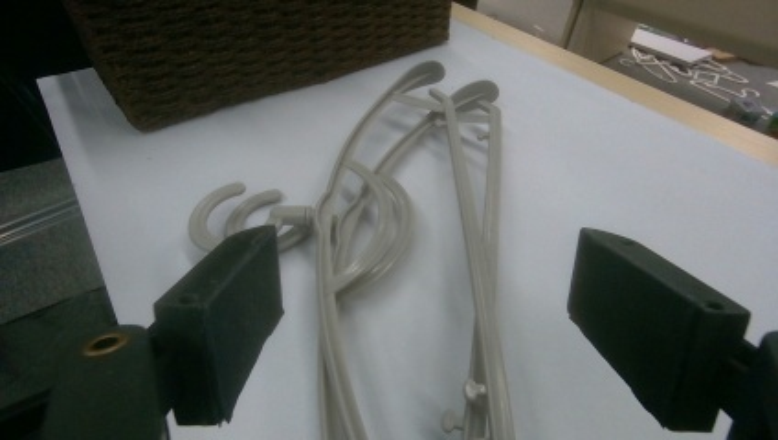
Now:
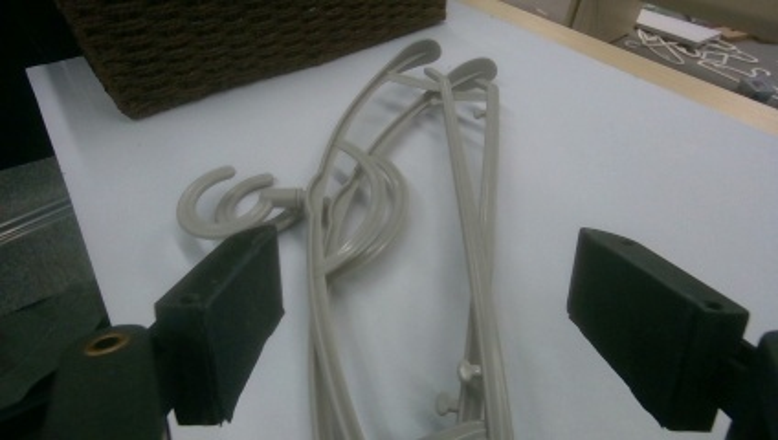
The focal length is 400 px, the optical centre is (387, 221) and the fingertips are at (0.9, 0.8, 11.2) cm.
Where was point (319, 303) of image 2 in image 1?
[329, 320]
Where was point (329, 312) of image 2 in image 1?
[338, 330]
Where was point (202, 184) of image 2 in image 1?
[213, 200]
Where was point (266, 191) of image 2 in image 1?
[277, 209]
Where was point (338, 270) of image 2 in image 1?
[347, 288]
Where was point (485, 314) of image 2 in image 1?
[490, 334]
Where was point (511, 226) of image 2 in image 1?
[513, 245]
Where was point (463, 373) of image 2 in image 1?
[468, 391]
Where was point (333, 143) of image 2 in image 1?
[340, 162]
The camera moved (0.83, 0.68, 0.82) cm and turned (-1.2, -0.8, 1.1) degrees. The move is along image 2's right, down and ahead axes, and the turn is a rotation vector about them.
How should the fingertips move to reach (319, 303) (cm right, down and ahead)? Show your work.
Match in image 1: (329, 320)
Lens distortion: small
With the camera's turn undone = (329, 320) rotated by (1.2, 0.8, -1.1) degrees = (337, 312)
Disparity in x = 337 − 319 = 18 px
Pixels from centre = 337 − 387 = -50 px
Depth = (focal length × move right − pixels from centre × move ahead) / disparity = (400 × 0.83 − (-50) × 0.82) / 18 = (332 − (-41)) / 18 = 373 / 18 = 20.7 cm
Right of the camera = (x − centre x) × depth / focal length = (319 − 387) × 20.7 / 400 = -3.5 cm
Down from the camera = (y − centre y) × depth / focal length = (303 − 221) × 20.7 / 400 = 4.2 cm
From the fingertips = (right, down, depth) − fingertips = (-3.5, 4.2, 20.7) − (0.9, 0.8, 11.2) = (-4.4, 3.4, 9.5) cm
Between the fingers? no
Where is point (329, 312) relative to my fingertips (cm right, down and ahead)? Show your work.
Match in image 1: (338, 330)
Lens distortion: small
With the camera's turn undone = (338, 330) rotated by (1.2, 0.8, -1.1) degrees = (346, 322)
Disparity in x = 346 − 329 = 17 px
Pixels from centre = 346 − 387 = -41 px
Depth = (focal length × move right − pixels from centre × move ahead) / disparity = (400 × 0.83 − (-41) × 0.82) / 17 = (332 − (-33.62)) / 17 = 365.62 / 17 = 21.5 cm
Right of the camera = (x − centre x) × depth / focal length = (329 − 387) × 21.5 / 400 = -3.1 cm
Down from the camera = (y − centre y) × depth / focal length = (312 − 221) × 21.5 / 400 = 4.9 cm
From the fingertips = (right, down, depth) − fingertips = (-3.1, 4.9, 21.5) − (0.9, 0.8, 11.2) = (-4.0, 4.1, 10.3) cm
Between the fingers? no
